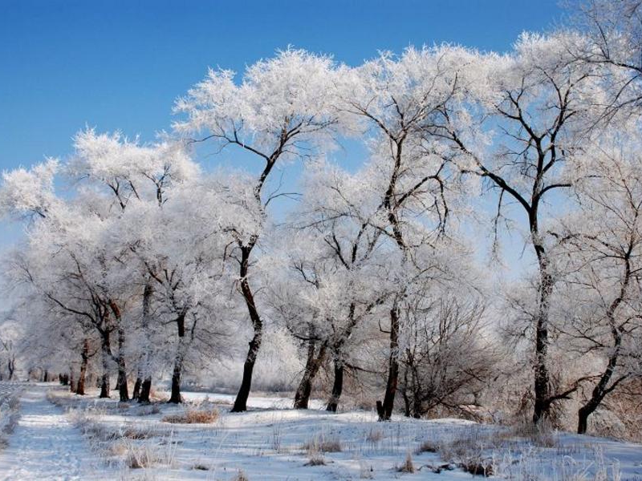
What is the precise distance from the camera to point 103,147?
2567 centimetres

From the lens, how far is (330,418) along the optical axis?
14475 millimetres

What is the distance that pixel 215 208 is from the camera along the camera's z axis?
53.8ft

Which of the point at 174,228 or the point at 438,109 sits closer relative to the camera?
the point at 438,109

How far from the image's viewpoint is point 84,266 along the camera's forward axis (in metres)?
25.3

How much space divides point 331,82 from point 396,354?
8.98 m

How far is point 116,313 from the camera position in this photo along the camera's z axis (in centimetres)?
2593

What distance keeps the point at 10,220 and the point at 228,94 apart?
56.6ft

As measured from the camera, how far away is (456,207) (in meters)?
17.0

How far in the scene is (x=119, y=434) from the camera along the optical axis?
31.0 feet

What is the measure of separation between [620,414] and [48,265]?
26.2 m

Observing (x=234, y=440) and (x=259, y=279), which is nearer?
(x=234, y=440)

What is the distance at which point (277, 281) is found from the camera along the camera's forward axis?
20177mm

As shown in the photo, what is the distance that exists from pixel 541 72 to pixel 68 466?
13.6 metres

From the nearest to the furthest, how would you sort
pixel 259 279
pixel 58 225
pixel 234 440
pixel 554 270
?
pixel 234 440 → pixel 554 270 → pixel 259 279 → pixel 58 225

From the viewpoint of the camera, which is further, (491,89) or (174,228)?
(174,228)

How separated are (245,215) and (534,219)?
8.75 meters

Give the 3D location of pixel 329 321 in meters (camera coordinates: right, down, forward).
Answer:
(0.31, 2.93, 18.19)

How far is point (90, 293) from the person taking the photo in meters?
27.7

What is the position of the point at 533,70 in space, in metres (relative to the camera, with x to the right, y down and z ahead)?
(5.63, -4.52, 13.36)

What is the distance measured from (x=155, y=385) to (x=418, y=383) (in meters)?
30.8

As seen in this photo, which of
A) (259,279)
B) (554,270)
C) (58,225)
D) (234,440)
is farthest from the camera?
(58,225)

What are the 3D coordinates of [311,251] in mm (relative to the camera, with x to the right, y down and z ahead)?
(-360, 425, 19896)
